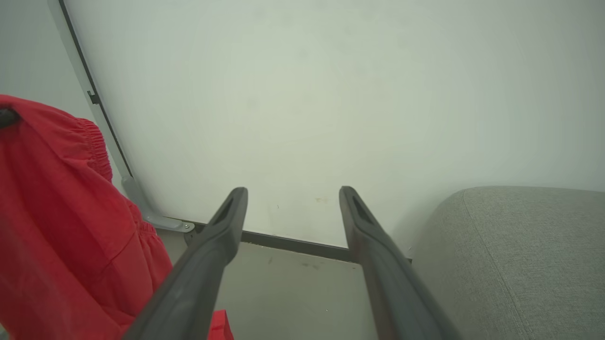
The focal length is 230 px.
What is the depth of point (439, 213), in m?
0.429
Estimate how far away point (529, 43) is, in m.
0.333
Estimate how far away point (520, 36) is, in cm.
33.2
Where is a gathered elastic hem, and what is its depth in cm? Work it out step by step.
Position in the image: (91, 142)
Endpoints: (83, 118), (106, 179)
Apparent size = sqrt((106 - 83)**2 + (179 - 118)**2) = 65 px
Actual size ~ 5.5 cm
Depth = focal length * actual size / apparent size = 230 * 5.5 / 65 = 19.5 cm
